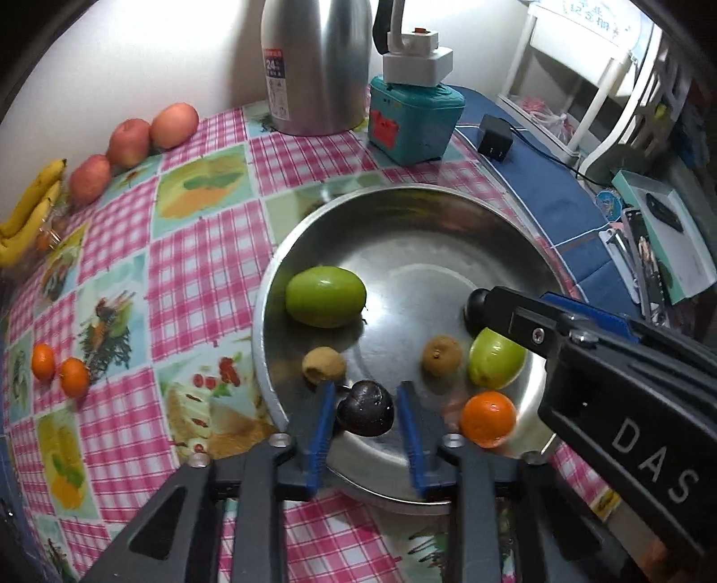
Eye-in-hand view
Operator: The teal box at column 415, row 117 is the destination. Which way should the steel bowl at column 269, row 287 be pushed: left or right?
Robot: right
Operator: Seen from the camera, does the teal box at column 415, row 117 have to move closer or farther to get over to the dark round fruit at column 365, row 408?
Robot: closer
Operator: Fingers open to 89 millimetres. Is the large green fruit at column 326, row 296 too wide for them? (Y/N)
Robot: N
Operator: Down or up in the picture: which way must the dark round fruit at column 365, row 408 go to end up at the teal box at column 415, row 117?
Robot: up
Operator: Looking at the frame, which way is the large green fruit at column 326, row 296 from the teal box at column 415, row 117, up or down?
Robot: down
